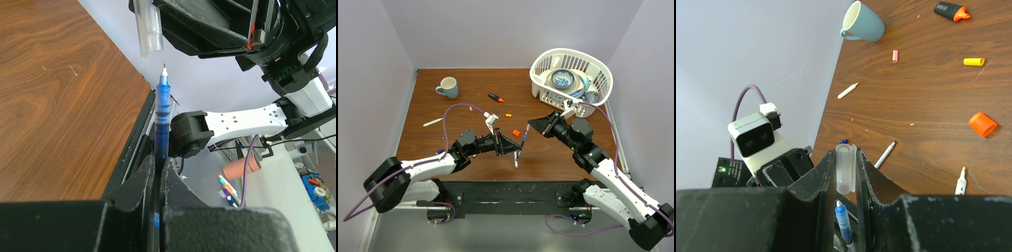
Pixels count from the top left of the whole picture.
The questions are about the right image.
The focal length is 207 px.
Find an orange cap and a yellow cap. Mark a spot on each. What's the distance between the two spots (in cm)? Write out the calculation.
Orange cap: at (983, 124), depth ≈ 30.5 cm
Yellow cap: at (973, 61), depth ≈ 34.7 cm
Difference across the image ≈ 10.8 cm
Depth difference = 34.7 - 30.5 = 4.2 cm
Distance = √(difference across the image² + depth difference²) = √(10.8² + 4.2²) = 11.6 cm
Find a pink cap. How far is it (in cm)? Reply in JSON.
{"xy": [895, 56], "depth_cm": 52.2}
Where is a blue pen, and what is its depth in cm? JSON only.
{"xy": [843, 220], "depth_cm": 17.3}
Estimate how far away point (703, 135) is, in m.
0.660
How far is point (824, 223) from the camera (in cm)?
5.9
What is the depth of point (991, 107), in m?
0.314
